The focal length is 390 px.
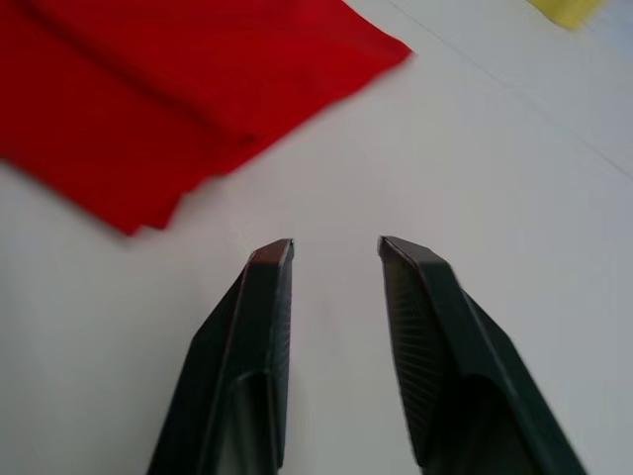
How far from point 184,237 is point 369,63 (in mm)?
191

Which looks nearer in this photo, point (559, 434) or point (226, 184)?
point (559, 434)

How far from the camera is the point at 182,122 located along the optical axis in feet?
0.555

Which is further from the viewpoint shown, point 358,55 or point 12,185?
point 358,55

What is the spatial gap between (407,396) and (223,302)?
0.039 meters

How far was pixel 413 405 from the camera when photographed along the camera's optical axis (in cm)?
7.0

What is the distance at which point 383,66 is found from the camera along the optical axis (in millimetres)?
272

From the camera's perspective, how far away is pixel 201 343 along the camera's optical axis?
6.3cm

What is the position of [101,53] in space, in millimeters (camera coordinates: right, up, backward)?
(-99, 82, -175)

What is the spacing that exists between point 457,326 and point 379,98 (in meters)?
0.216

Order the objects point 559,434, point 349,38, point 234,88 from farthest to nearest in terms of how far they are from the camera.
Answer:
point 349,38 → point 234,88 → point 559,434

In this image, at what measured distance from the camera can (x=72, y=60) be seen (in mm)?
168

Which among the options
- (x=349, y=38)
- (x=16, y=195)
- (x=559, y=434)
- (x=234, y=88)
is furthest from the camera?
(x=349, y=38)

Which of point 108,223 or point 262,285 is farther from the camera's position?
point 108,223

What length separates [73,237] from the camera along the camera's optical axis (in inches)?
4.99

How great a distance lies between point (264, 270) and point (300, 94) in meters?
0.165

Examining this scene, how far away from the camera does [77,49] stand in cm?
17.2

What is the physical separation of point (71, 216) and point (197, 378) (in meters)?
0.102

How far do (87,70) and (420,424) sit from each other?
0.616ft

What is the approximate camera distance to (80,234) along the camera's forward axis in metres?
0.128

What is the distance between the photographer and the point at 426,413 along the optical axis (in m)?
0.064

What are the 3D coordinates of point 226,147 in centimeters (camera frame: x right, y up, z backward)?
(-4.0, 3.8, -17.1)

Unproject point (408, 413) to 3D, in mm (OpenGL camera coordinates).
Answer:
(18, -34, -74)
